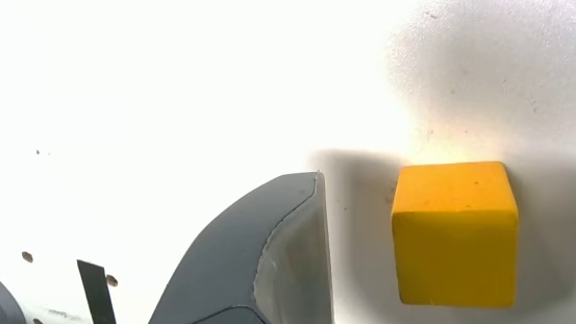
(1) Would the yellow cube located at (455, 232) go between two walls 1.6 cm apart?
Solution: nope
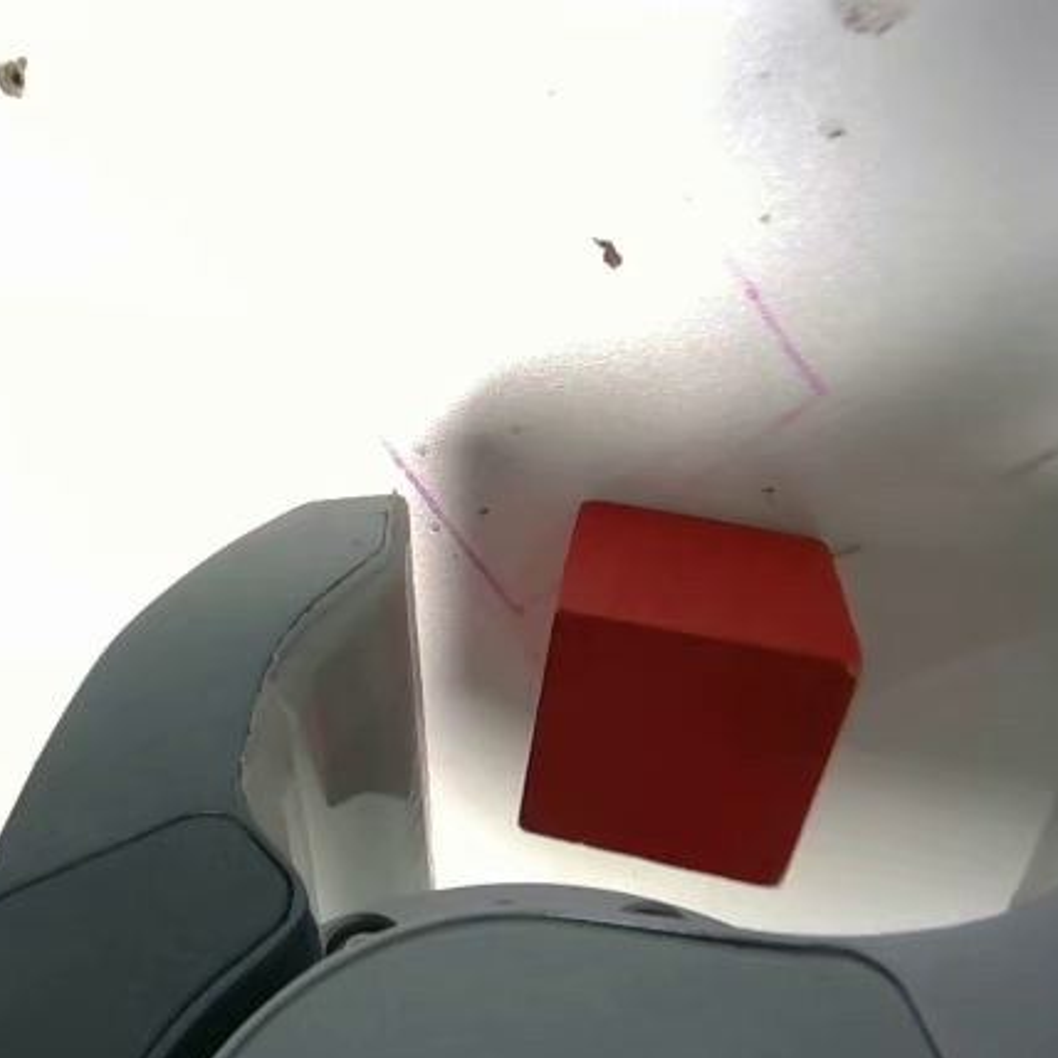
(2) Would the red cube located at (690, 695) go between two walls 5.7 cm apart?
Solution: yep
